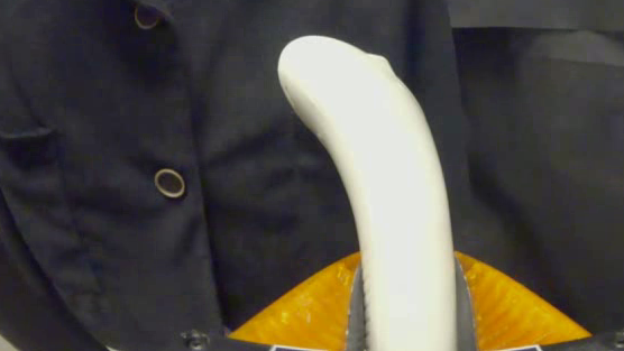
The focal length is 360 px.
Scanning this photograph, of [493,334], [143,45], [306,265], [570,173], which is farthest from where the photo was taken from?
[570,173]

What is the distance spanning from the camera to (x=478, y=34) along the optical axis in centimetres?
47.0

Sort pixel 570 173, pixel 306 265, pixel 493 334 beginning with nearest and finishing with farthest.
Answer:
1. pixel 493 334
2. pixel 306 265
3. pixel 570 173

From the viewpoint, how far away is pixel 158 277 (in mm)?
250

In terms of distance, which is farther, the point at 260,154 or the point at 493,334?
the point at 260,154

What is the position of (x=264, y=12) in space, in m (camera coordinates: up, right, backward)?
(0.123, -0.039, -0.223)

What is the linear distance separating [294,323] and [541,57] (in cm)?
47.0

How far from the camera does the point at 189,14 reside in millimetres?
208

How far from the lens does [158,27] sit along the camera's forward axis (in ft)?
0.66

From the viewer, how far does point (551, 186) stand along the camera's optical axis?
418 mm

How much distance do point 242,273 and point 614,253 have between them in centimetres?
42.3

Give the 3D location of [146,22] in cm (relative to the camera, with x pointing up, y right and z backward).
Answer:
(10.3, -11.7, -19.9)

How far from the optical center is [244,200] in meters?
0.26

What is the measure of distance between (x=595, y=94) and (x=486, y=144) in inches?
8.57

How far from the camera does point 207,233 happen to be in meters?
0.26

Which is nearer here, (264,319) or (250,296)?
(264,319)

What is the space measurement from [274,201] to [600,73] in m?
0.39

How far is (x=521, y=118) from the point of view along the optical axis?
44.3 cm

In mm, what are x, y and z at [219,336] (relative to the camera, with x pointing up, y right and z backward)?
(-50, -28, -86)

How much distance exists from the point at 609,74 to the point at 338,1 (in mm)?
324

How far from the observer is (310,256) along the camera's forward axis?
0.919 feet

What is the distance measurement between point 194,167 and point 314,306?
158mm

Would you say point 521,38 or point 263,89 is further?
point 521,38
